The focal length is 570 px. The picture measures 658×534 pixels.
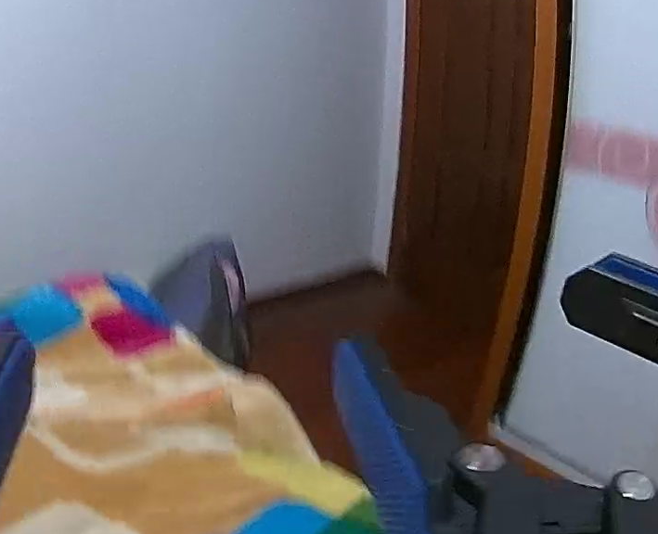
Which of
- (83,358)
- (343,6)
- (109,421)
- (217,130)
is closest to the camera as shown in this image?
(109,421)

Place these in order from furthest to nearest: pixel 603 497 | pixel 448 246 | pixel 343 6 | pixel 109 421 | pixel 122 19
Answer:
pixel 448 246, pixel 343 6, pixel 122 19, pixel 109 421, pixel 603 497

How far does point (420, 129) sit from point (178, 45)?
1028 mm

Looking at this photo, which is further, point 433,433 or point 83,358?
point 83,358

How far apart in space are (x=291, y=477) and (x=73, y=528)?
0.684 ft

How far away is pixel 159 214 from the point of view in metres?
1.704

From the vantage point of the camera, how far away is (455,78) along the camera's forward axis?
201.3 centimetres

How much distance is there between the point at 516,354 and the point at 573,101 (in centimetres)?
59.7

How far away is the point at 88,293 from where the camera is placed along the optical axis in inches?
34.23

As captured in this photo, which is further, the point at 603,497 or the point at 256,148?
the point at 256,148

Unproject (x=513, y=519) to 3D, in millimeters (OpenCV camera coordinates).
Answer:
(31, 40, 82)

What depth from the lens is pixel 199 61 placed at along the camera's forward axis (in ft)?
5.352

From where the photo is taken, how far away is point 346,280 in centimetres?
244.1

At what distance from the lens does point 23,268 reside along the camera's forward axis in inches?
56.89

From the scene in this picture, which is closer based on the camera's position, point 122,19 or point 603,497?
point 603,497

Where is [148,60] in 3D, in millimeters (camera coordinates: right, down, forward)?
(-507, -598, 1514)

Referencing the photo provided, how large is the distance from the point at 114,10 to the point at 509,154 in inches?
54.22

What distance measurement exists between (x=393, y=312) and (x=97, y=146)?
51.08 inches

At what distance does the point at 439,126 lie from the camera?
83.27 inches

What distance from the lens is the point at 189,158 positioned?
5.639 ft

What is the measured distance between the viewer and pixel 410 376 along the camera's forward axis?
72.04 inches

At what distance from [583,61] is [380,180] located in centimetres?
134.3

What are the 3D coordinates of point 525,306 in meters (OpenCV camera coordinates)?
(0.469, 0.100, 1.295)
